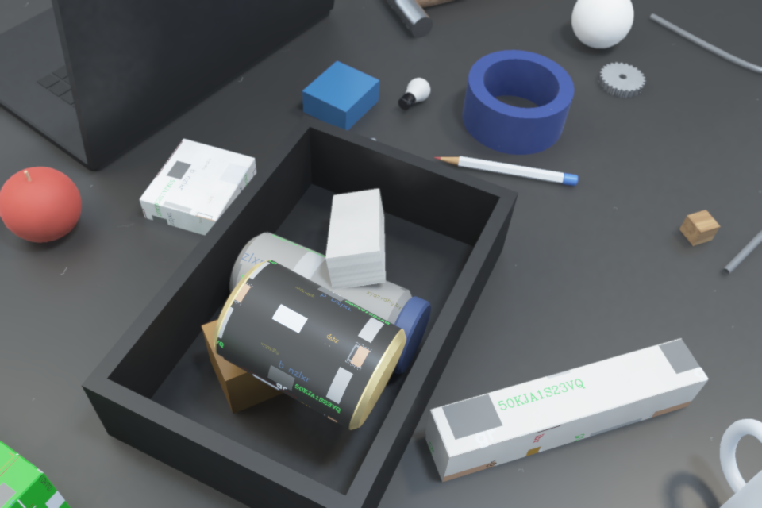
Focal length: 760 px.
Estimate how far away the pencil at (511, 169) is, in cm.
72.8
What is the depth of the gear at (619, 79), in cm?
79.3
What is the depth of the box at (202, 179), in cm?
71.9
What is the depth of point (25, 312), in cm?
61.6
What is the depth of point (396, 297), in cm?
56.1
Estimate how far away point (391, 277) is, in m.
0.651
